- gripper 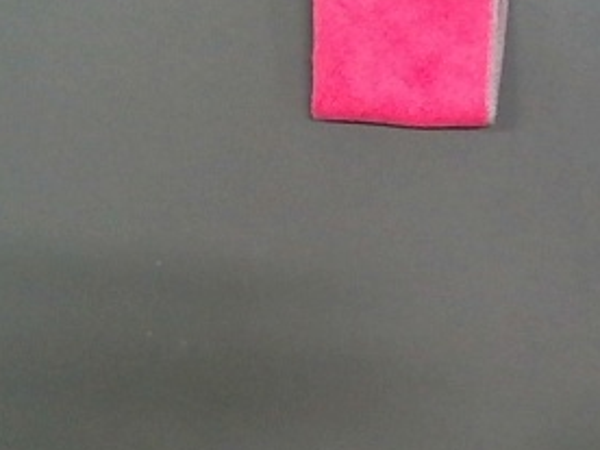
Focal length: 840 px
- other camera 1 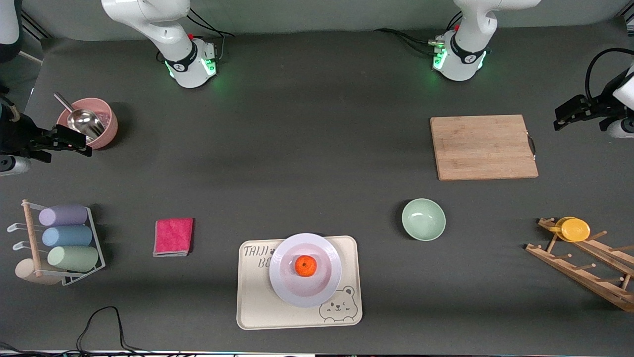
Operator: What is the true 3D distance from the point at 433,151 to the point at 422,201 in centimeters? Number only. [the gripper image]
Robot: 3.5
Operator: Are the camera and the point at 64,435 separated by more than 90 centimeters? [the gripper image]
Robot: Nope
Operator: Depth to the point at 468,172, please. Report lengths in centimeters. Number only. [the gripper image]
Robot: 56.4
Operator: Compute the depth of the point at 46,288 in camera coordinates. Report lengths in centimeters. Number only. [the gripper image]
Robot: 63.5
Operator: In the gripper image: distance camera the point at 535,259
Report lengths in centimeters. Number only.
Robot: 56.7
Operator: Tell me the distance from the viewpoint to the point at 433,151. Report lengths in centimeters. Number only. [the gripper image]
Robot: 56.6
